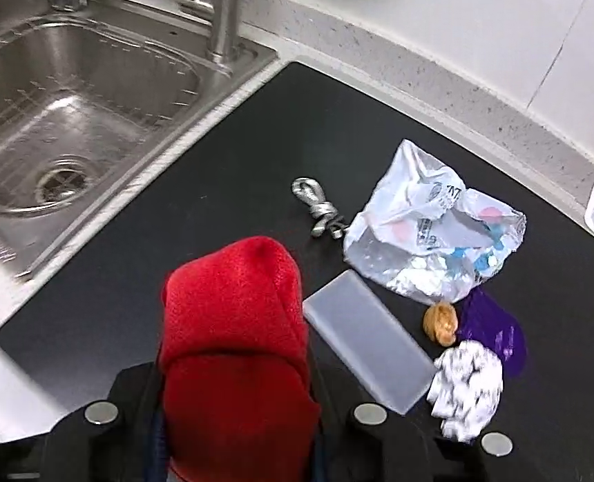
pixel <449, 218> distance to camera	33.9 centimetres
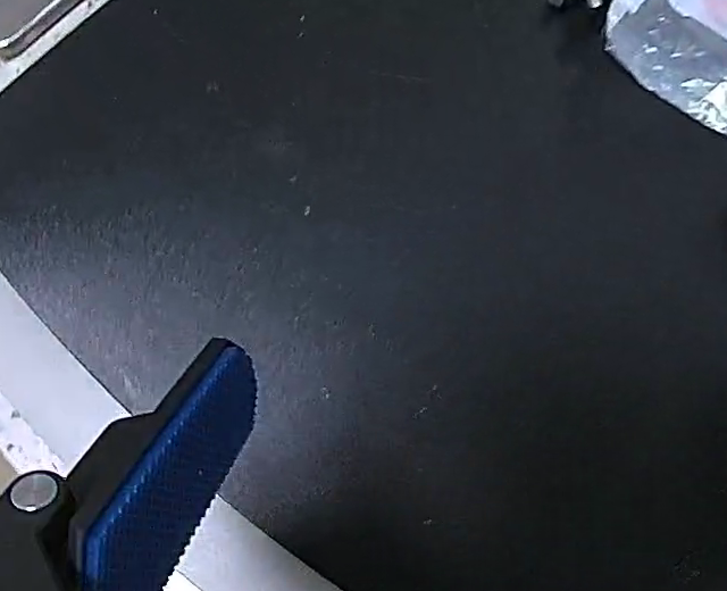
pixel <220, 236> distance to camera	22.3 centimetres
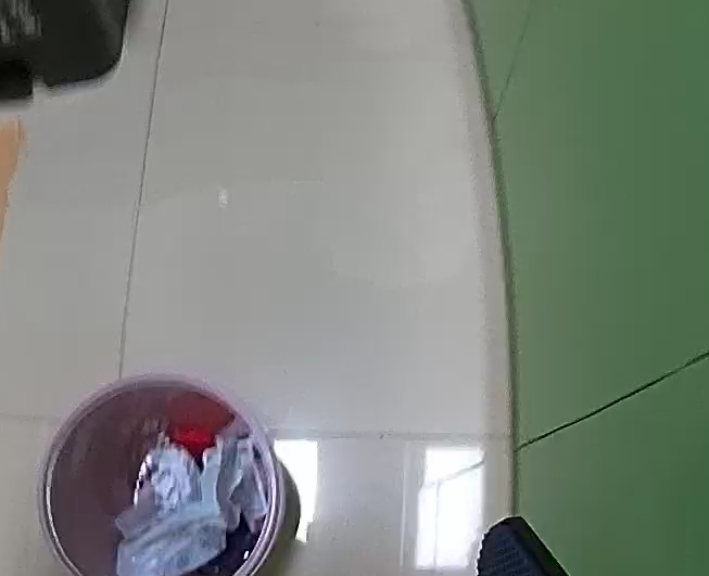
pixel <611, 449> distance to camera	45.8 centimetres
